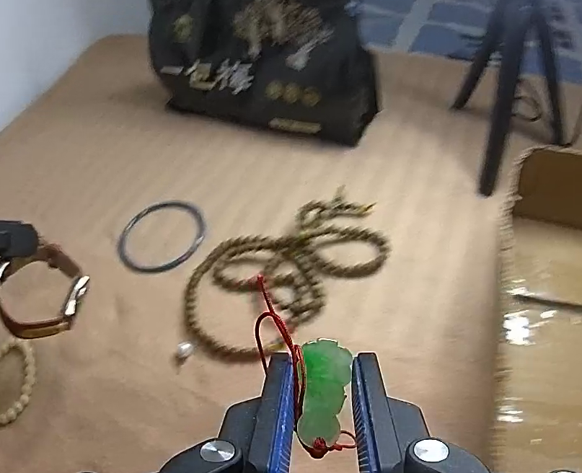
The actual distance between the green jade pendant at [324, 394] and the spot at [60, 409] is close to 8.6 inches.
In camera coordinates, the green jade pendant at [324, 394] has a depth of 4.6 inches.
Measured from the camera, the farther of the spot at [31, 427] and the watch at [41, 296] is the watch at [41, 296].
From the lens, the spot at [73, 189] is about 15.6 inches away.
